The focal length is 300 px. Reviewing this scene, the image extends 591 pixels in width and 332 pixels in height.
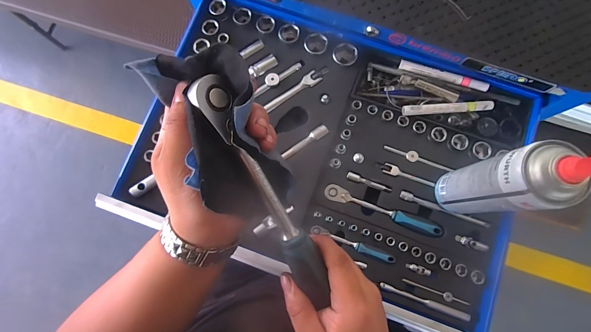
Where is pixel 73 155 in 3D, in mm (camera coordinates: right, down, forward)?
(-1094, -54, 1455)

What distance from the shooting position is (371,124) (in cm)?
48.1

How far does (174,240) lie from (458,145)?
439 mm

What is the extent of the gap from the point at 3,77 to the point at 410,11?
6.472ft

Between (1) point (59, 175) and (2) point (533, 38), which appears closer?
(2) point (533, 38)

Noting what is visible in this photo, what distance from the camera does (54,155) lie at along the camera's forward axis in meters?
1.448

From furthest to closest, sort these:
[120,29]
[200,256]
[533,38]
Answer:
1. [120,29]
2. [533,38]
3. [200,256]

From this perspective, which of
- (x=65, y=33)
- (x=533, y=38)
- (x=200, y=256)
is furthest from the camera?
(x=65, y=33)

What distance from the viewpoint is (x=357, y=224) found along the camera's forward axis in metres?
0.453

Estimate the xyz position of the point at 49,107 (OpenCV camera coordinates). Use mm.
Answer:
(-1209, -286, 1448)

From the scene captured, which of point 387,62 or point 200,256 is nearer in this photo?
point 200,256

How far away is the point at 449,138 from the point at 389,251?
0.204 meters

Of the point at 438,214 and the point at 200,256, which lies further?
the point at 438,214

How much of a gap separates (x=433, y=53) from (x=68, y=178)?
5.510 feet

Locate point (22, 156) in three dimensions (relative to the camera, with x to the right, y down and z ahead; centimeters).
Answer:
(-131.0, -4.4, 141.5)

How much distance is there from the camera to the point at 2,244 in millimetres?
1371

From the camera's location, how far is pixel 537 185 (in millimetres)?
274

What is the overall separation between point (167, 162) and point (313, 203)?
28.7 centimetres

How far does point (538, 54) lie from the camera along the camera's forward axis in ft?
1.368

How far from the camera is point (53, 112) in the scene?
1445 millimetres

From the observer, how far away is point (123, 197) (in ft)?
1.509

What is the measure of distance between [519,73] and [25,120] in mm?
1900

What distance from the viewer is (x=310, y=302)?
262 millimetres
